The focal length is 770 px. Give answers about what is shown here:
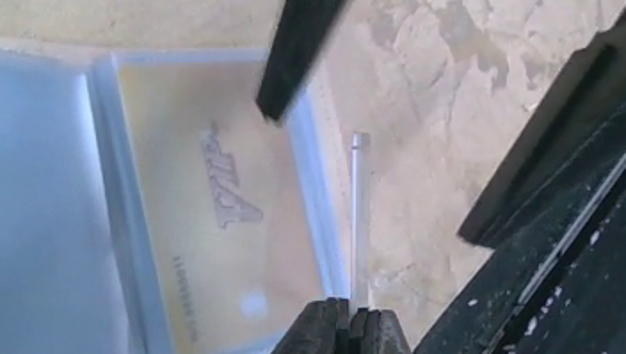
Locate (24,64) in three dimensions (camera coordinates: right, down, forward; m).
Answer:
(-0.074, -0.029, 0.206)

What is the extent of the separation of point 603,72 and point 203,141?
0.125 metres

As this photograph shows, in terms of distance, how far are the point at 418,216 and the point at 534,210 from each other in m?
0.143

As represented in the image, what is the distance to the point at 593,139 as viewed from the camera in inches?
5.53

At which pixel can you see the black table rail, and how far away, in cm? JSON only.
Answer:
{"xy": [625, 280], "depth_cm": 37.1}

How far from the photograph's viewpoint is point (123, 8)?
0.241 meters

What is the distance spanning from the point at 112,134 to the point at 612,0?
0.317m

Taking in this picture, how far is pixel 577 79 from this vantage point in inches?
6.31

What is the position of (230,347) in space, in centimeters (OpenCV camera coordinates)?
(-2.4, 5.0, 22.6)

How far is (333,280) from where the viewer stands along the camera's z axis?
10.05 inches

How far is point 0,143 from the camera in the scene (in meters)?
0.193

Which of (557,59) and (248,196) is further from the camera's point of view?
(557,59)

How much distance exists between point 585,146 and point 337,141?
14.6cm

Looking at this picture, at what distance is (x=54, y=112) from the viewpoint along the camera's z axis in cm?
21.1

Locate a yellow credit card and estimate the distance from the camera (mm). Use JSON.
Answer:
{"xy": [205, 217], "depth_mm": 230}

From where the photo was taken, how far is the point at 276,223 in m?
0.244

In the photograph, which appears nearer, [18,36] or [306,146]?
[18,36]

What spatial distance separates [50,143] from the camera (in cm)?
20.9

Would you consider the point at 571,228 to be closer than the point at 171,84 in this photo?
No
